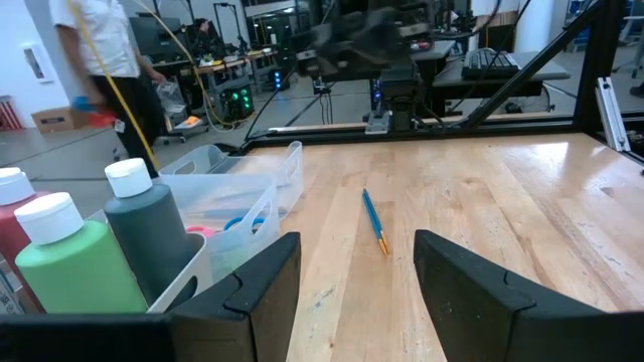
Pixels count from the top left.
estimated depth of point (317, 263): 375 mm
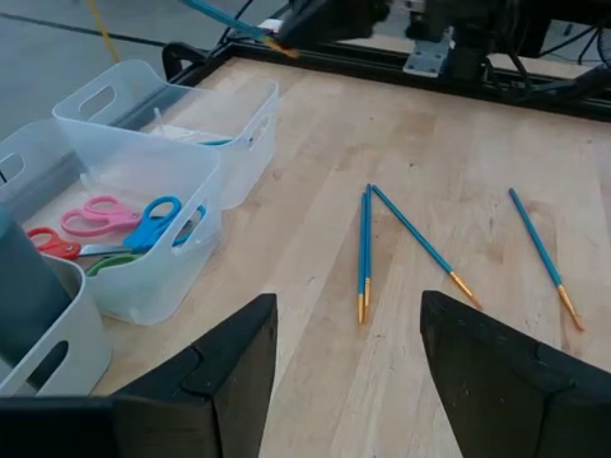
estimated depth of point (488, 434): 73 mm
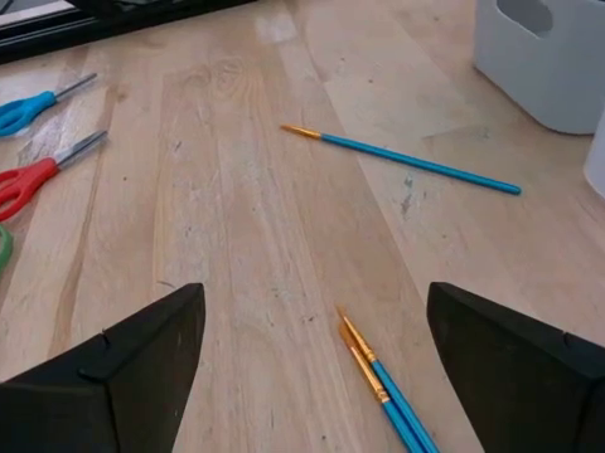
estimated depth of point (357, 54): 373 mm
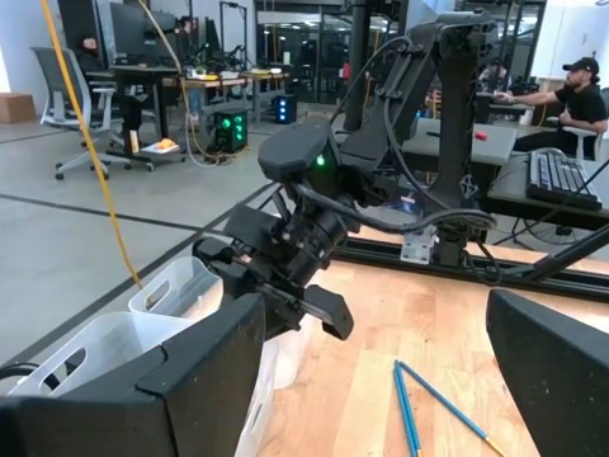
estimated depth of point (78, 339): 409 mm
